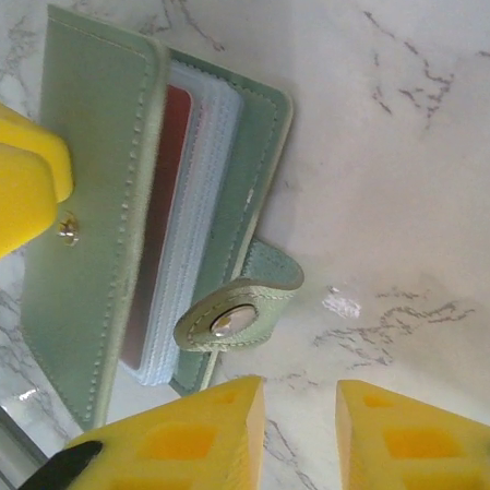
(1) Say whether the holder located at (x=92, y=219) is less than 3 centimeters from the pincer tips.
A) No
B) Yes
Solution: A
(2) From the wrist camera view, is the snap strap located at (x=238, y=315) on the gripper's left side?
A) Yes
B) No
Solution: A
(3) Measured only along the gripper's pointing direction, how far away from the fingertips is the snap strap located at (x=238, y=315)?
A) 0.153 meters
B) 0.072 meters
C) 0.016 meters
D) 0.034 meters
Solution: C
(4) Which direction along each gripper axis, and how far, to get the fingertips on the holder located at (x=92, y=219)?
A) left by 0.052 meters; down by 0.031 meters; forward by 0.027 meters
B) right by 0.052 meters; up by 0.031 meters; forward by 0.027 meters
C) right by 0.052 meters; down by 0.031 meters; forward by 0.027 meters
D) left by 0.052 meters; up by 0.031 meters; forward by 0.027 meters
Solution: D
